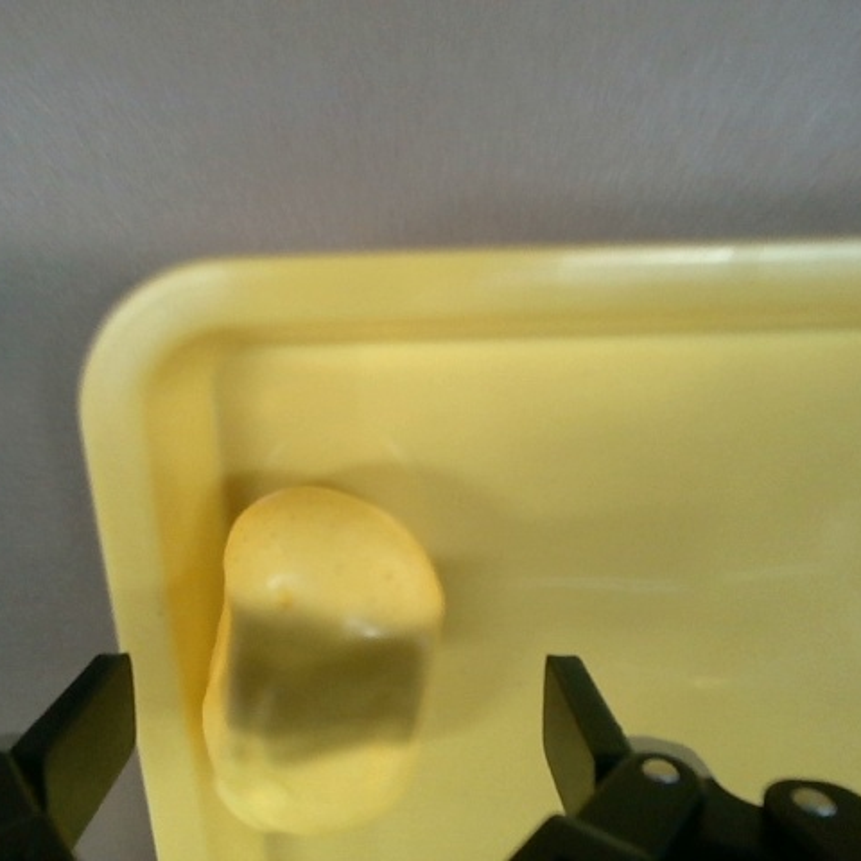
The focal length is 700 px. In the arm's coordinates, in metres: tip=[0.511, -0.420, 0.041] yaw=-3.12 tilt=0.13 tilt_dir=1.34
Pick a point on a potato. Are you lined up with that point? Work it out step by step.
Potato: at (323, 682)
Going straight down, the gripper lands at: (346, 663)
Offset right in the picture ≈ -0.007 m
Offset up in the picture ≈ -0.006 m
Picture right, in the arm's axes = (cos(yaw), sin(yaw)) = (cos(-3.12), sin(-3.12)) = (-1.000, -0.022)
Picture up, in the arm's axes = (-sin(yaw), cos(yaw)) = (0.022, -1.000)
Move = offset right * picture right + offset up * picture up = -0.007 * (-1.000, -0.022) + (-0.006) * (0.022, -1.000) = (0.007, 0.006) m
Goal = tip + move = (0.511, -0.420) + (0.007, 0.006) = (0.518, -0.414) m
Length of the move = sqrt(0.007^2 + 0.006^2) = 0.009 m
Lined up (within 0.02 m)? 0.009 < 0.02, so yes
